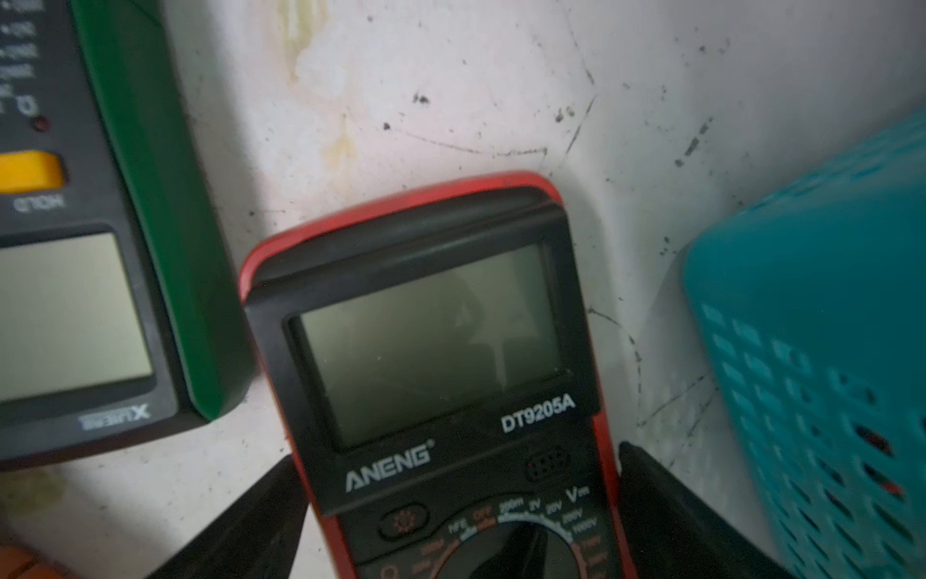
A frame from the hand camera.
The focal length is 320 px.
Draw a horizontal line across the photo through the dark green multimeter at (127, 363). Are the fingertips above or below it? below
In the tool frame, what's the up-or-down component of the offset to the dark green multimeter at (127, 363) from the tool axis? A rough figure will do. 0.03 meters up
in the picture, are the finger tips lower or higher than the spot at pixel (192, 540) higher
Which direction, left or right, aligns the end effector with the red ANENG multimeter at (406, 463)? left
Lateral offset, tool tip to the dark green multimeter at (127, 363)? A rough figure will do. 0.09 meters to the left
